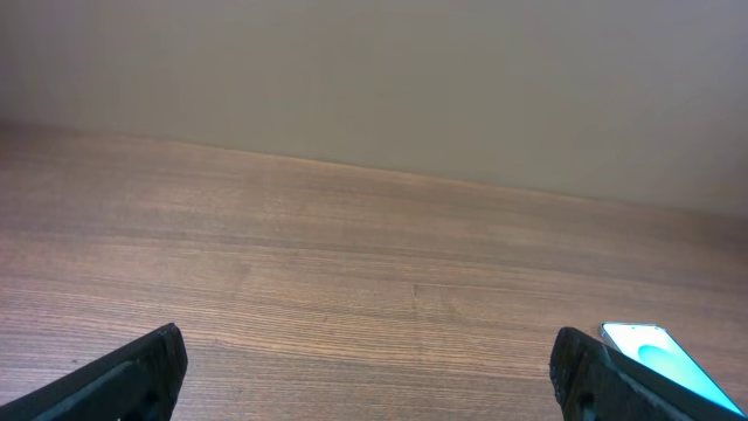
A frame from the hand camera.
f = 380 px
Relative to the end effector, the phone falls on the right.
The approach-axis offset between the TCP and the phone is 19.3 cm.
